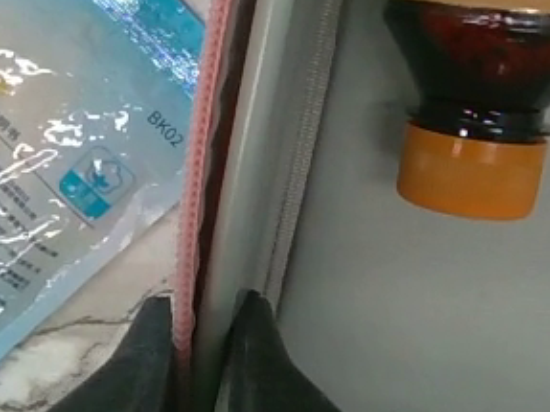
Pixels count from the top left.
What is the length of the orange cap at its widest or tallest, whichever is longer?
2.8 centimeters.
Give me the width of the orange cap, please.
1.5 centimeters.
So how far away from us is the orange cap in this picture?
15.0 centimeters.
